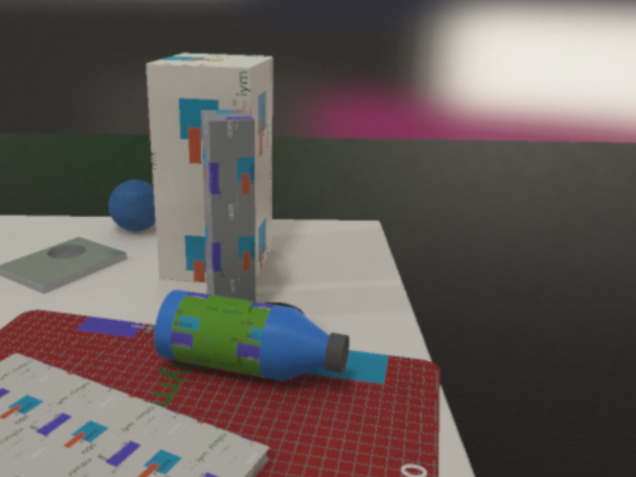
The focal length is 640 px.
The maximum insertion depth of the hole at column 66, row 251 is 0.007m.
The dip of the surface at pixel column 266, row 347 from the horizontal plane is 69 degrees.
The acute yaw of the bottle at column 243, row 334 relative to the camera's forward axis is 76 degrees.
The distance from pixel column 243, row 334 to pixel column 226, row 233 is 0.120m.
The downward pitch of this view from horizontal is 22 degrees.
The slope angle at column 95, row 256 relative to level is 1 degree.
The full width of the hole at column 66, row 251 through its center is 0.043m.
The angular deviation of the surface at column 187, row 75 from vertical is 0 degrees.
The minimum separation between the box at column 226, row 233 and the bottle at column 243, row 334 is 0.038m.
